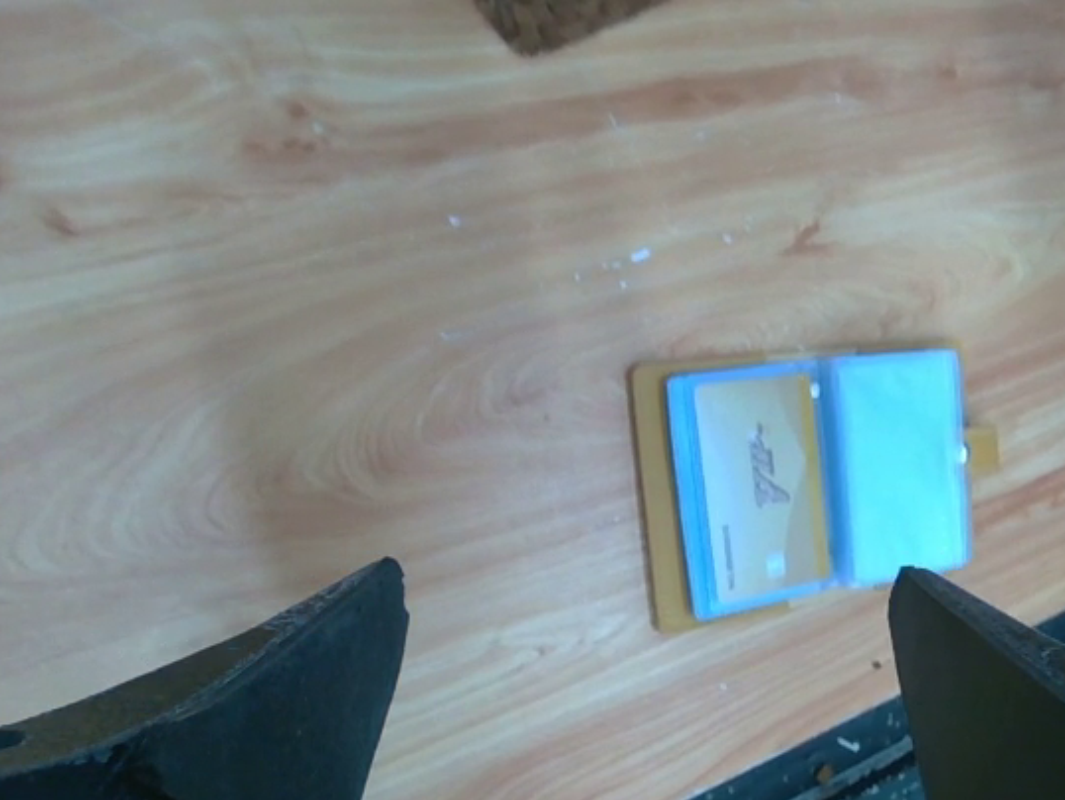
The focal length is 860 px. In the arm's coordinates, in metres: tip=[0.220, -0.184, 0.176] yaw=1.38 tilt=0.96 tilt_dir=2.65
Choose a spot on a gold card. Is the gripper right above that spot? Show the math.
Gold card: pixel (759, 430)
Where the gripper would land: (466, 533)
Error right in the picture ≈ 0.111 m
Error up in the picture ≈ 0.040 m
Picture right, in the arm's axes = (cos(yaw), sin(yaw)) = (cos(1.38), sin(1.38)) = (0.190, 0.982)
Picture up, in the arm's axes = (-sin(yaw), cos(yaw)) = (-0.982, 0.190)
Move = error right × picture right + error up × picture up = 0.111 × (0.190, 0.982) + 0.040 × (-0.982, 0.190) = (-0.018, 0.117) m
Target = tip + move = (0.220, -0.184) + (-0.018, 0.117) = (0.202, -0.067) m
Length of the move = √((-0.018)² + 0.117²) = 0.118 m
Lined up (within 0.02 m)? 0.118 ≥ 0.02, so no
